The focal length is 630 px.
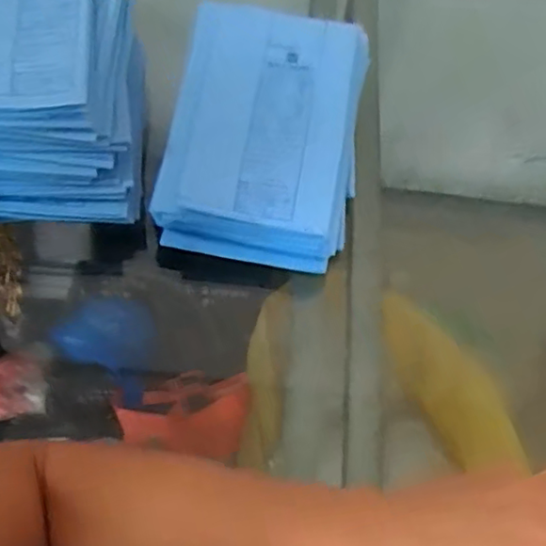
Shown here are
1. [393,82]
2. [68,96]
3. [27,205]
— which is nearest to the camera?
[68,96]

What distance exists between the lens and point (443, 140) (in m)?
1.695

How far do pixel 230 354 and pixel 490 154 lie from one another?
873 millimetres

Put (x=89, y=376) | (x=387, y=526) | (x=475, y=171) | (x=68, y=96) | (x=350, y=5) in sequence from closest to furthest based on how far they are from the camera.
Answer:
(x=387, y=526)
(x=68, y=96)
(x=350, y=5)
(x=89, y=376)
(x=475, y=171)

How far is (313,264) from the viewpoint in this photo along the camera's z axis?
2.490 ft

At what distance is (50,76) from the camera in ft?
2.323

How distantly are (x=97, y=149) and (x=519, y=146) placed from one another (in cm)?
130.0

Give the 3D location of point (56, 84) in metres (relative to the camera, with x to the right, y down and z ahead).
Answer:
(-0.241, -0.210, 0.704)

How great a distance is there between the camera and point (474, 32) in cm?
144.5

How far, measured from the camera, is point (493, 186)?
1.816m

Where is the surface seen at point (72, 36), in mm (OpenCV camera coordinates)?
(-236, -277, 746)

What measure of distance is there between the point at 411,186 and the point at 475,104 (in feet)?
0.943

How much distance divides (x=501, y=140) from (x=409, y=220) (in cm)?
32.0

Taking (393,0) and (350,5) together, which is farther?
(393,0)

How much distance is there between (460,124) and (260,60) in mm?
1005

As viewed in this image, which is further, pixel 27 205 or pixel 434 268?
pixel 434 268

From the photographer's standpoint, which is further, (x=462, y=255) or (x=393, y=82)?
(x=462, y=255)

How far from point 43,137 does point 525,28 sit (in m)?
1.139

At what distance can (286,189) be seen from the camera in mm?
741

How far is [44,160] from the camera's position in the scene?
72.6cm

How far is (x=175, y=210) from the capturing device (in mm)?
745

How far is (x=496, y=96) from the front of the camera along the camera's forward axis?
158.8 cm

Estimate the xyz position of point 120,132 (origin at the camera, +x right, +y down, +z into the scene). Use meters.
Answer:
(-0.175, -0.160, 0.720)
